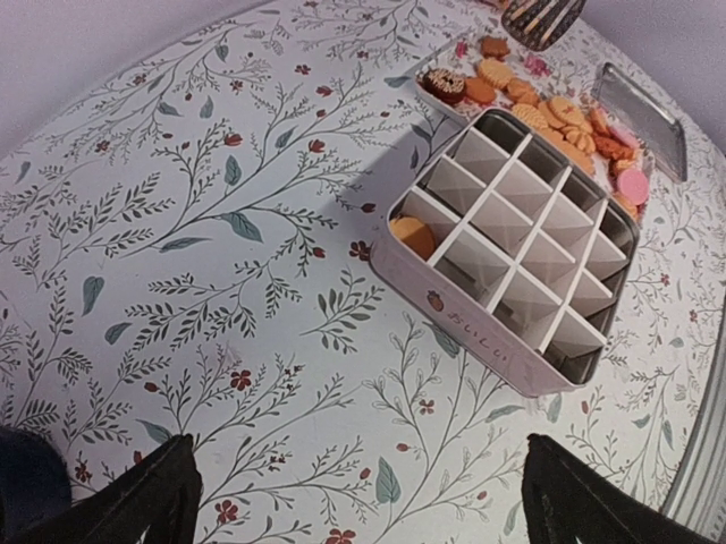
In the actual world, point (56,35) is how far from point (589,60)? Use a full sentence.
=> Point (589,60) lies at a distance from point (56,35) of about 29 inches.
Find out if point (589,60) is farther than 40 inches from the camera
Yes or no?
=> no
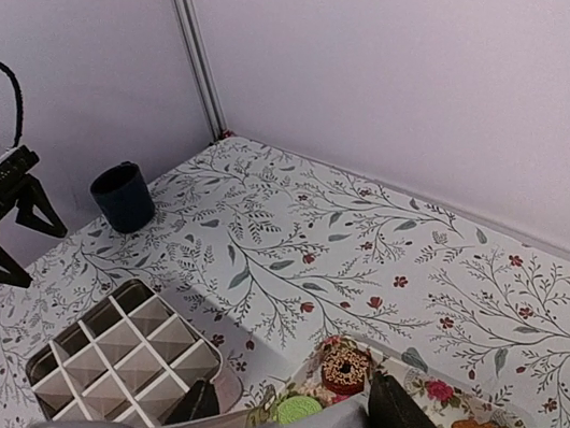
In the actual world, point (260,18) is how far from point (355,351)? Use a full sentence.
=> Point (355,351) lies at a distance from point (260,18) of about 20 inches.
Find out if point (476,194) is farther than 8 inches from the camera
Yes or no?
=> yes
